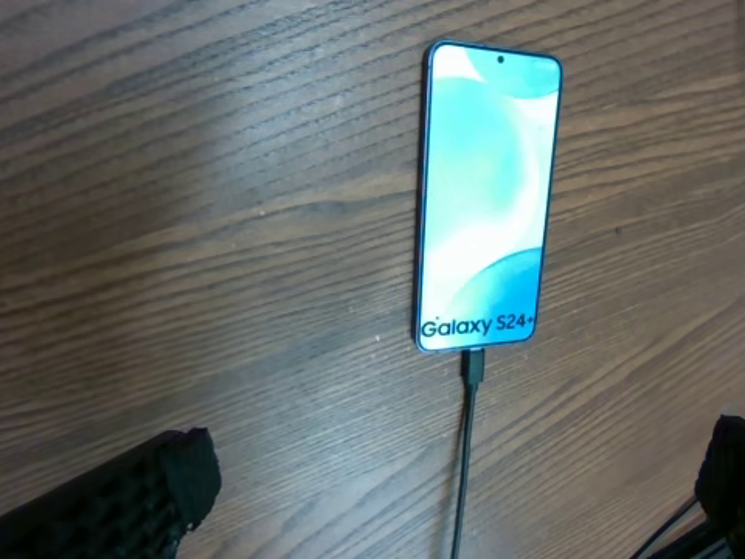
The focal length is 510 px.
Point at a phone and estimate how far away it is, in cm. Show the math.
Position in the image: (492, 86)
Edge pixels: (480, 346), (494, 47)
Apparent span = √((494 - 480)² + (346 - 47)²) = 299 px
Actual span ≈ 15.7 cm
Depth = focal length · actual span / apparent span = 510 · 15.7 / 299 = 26.8 cm
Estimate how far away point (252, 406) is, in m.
0.253
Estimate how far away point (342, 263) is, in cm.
25.2
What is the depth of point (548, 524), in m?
0.364
